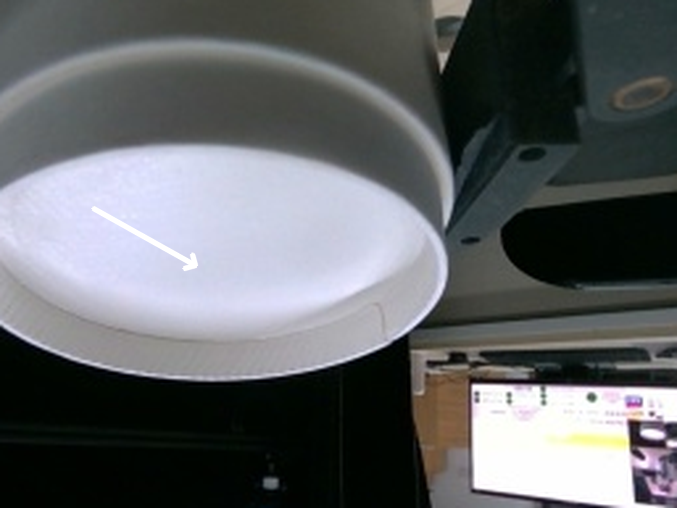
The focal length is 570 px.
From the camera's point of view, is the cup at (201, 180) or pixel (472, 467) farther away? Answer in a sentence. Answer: In this photo, of pixel (472, 467) and the cup at (201, 180), the more distant one is pixel (472, 467).
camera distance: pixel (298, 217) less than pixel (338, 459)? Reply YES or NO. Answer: YES
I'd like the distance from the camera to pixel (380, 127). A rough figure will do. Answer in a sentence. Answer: In camera coordinates, pixel (380, 127) has a depth of 6 cm.
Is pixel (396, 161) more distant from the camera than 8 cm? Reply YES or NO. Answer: NO
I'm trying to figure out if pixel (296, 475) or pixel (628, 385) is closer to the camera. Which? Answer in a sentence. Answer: Weighing pixel (296, 475) against pixel (628, 385) for camera distance, the nearer is pixel (296, 475).
